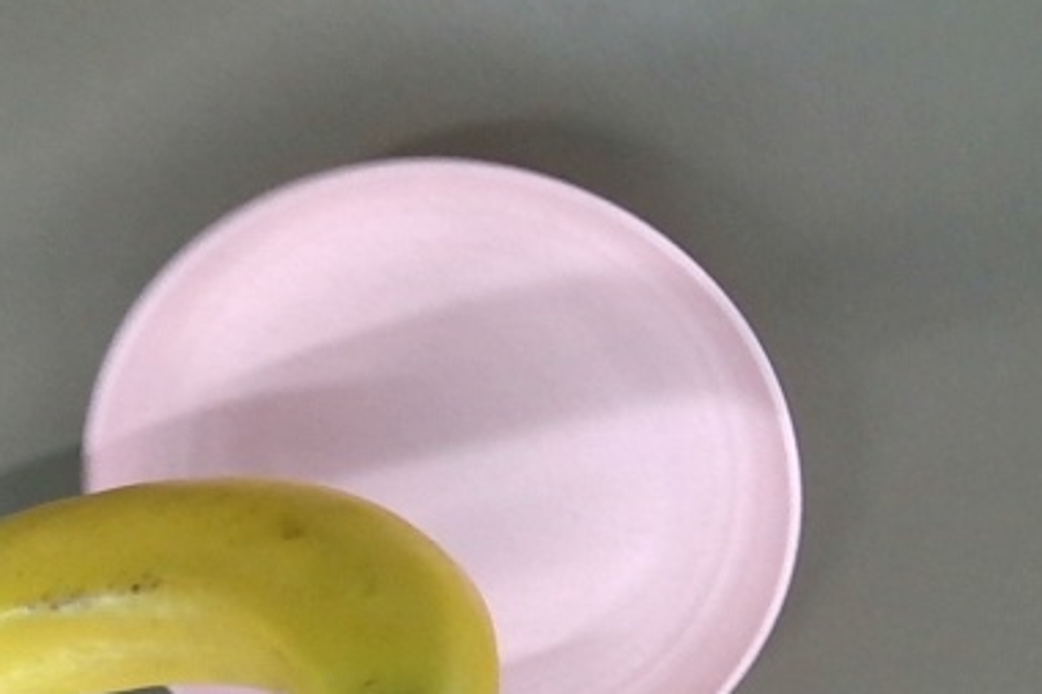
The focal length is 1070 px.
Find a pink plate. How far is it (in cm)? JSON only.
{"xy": [470, 347], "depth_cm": 30.0}
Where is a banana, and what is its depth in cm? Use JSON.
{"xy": [294, 588], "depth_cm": 16.6}
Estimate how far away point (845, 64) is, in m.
0.277
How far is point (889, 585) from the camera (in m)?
0.327
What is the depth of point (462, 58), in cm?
28.1
